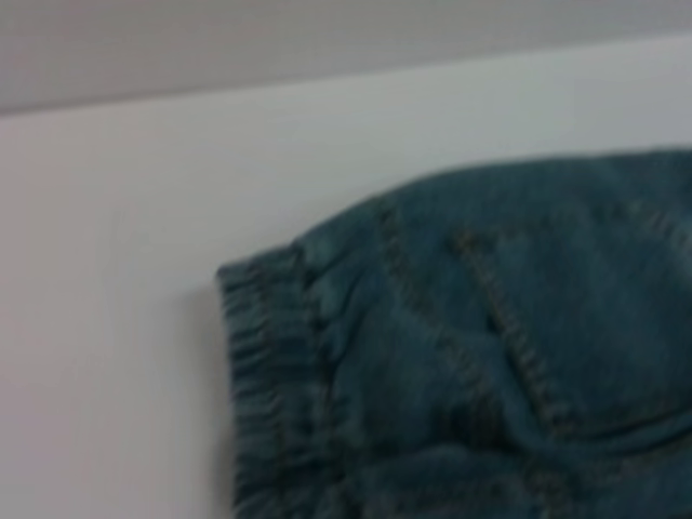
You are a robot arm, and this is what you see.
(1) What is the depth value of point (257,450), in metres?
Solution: 0.281 m or so.
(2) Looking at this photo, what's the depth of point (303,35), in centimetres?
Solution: That's 40.5 cm.
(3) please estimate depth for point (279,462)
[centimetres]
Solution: Depth: 27.7 cm.
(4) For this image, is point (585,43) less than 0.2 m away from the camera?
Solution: No
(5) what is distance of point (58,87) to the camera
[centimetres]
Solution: 39.5 cm or so.
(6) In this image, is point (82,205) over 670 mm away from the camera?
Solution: No
